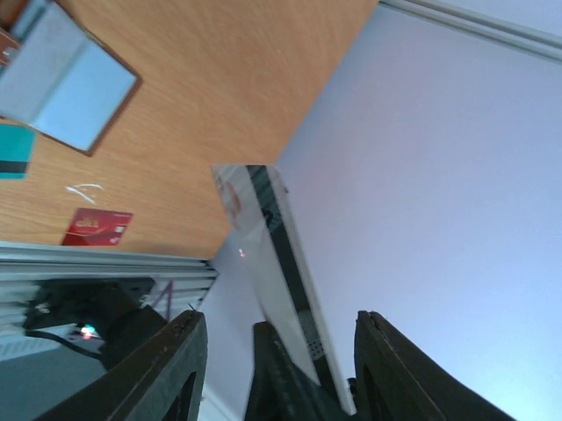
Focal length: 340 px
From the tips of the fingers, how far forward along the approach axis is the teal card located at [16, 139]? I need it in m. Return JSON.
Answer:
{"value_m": 0.232}
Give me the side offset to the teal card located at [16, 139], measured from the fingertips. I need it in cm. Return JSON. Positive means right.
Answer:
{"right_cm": -24.4}
